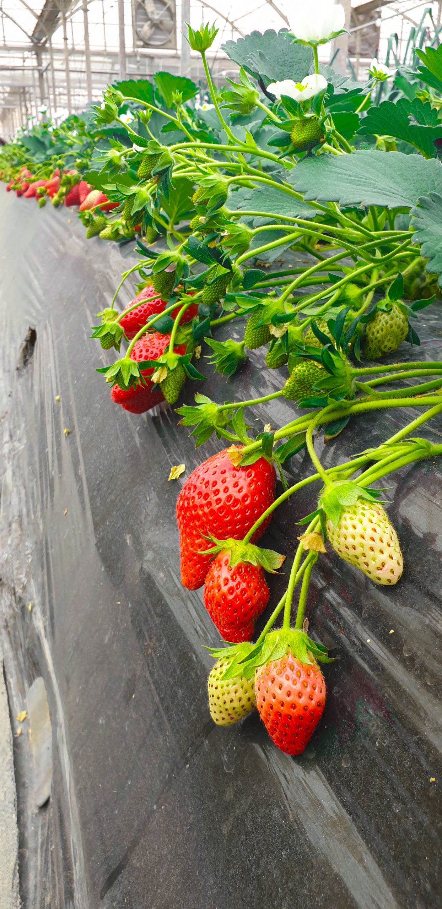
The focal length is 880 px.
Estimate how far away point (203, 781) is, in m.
0.367
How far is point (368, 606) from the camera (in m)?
0.315
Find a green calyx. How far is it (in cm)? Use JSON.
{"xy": [278, 651], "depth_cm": 30.6}
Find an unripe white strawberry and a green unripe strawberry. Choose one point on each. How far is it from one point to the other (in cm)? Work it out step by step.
Unripe white strawberry: pixel (367, 542), depth ~ 29.2 cm
Green unripe strawberry: pixel (229, 695), depth ~ 32.7 cm
Difference in the image plane ~ 7.5 cm
Depth difference = 32.7 - 29.2 = 3.5 cm
Distance = sqrt(difference in the image plane**2 + depth difference**2) = sqrt(7.5**2 + 3.5**2) = 8.3 cm
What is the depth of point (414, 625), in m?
0.298
